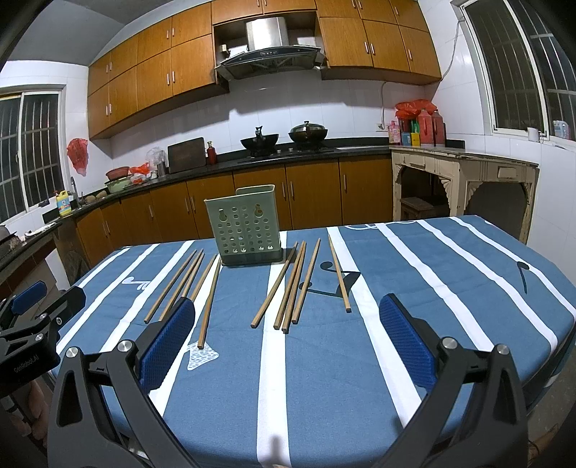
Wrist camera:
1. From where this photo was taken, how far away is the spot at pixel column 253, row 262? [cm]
44.3
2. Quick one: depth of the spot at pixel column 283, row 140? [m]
1.941
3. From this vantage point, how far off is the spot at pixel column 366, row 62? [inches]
52.1
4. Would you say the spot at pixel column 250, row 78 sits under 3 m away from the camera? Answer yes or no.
Yes.
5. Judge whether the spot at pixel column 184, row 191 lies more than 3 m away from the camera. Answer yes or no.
No.
